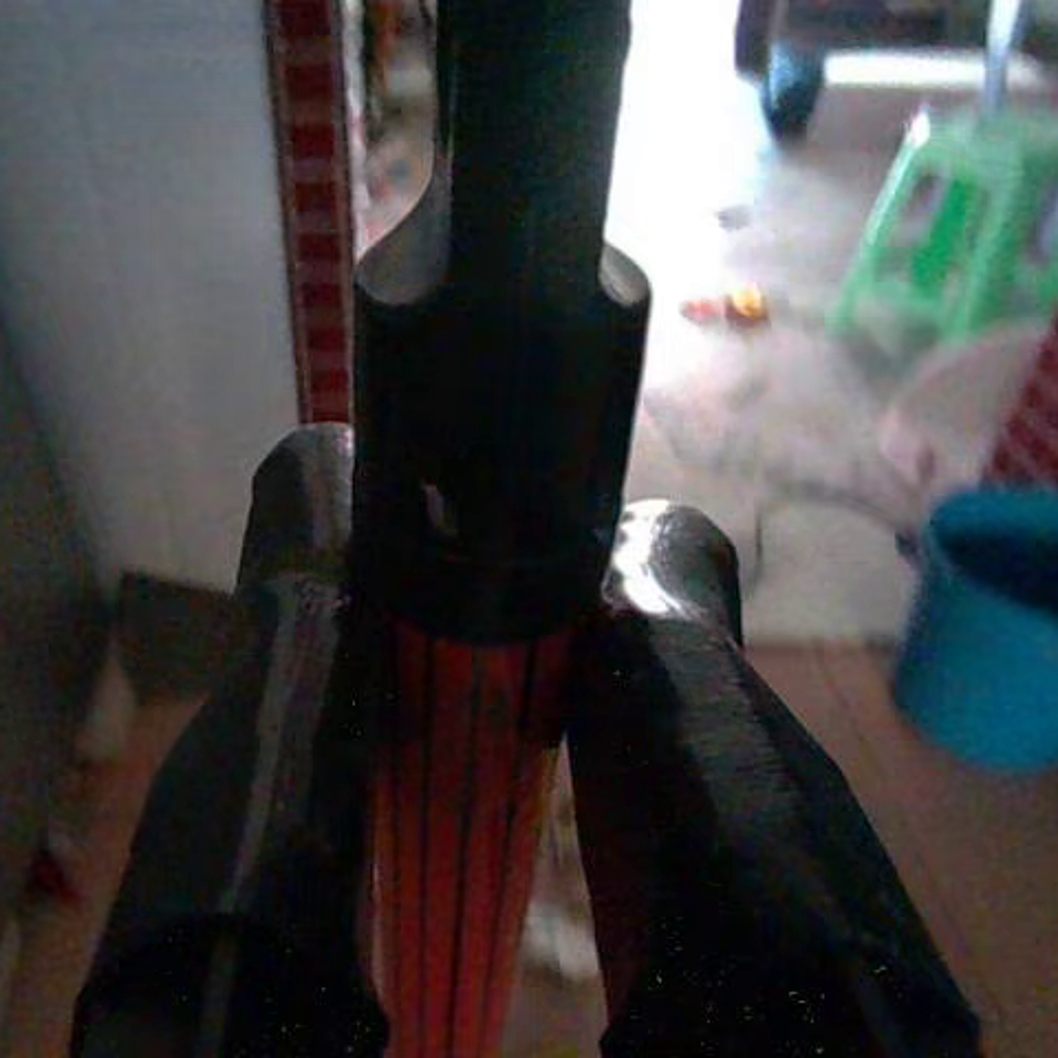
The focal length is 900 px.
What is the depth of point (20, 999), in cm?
83.5
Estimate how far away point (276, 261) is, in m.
0.894
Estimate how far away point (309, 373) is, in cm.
95.6
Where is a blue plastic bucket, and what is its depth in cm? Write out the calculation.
Position in the image: (1001, 677)
Edges: (1000, 492), (1000, 768)
Size in the image = 768 - 492 = 276 px
True size ≈ 31.4 cm
Depth = focal length · true size / size in the image = 900 · 31.4 / 276 = 102.4 cm
